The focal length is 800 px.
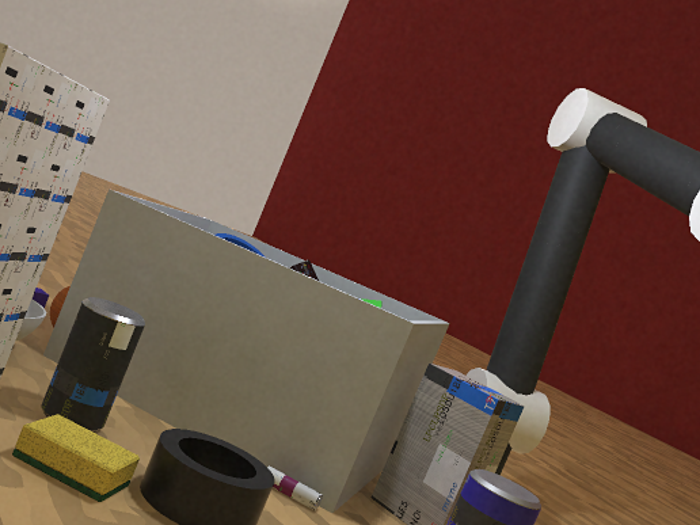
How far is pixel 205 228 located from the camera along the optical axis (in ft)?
3.992

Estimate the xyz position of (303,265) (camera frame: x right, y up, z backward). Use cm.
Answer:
(-6.4, -0.4, -109.6)

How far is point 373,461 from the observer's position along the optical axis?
98.9cm

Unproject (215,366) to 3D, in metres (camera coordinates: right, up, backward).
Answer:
(-0.152, -0.118, -0.896)

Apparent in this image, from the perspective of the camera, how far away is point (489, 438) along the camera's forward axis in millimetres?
903

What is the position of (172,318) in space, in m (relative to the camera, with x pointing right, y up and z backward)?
(-0.204, -0.064, -0.913)

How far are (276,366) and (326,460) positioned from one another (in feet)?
0.373

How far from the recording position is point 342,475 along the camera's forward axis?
85.2 cm

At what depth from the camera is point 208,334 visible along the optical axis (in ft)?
2.955

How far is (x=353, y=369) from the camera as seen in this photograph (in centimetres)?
85.8

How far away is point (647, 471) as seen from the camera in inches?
89.48

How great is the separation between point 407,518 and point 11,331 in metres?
0.495

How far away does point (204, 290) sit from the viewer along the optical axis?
90.6 cm

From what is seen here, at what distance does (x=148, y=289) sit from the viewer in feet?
3.028

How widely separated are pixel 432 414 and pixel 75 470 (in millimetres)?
437
